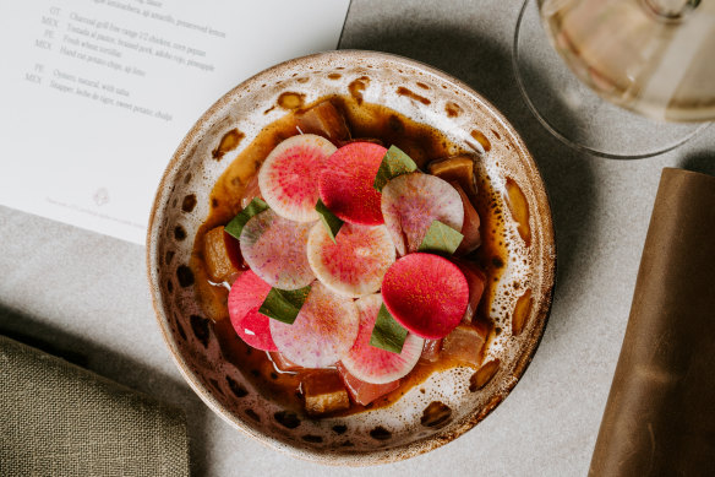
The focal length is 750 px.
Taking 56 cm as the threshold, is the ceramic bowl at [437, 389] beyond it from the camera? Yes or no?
No.
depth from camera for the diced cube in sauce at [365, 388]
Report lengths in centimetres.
Approximately 32.3 cm.
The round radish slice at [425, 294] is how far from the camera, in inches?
Approximately 12.2 in.
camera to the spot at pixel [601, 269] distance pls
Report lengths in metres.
Approximately 0.346 m.
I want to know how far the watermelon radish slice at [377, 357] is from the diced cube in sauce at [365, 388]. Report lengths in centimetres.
Approximately 1.6 cm.
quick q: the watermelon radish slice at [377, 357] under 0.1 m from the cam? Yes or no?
No.
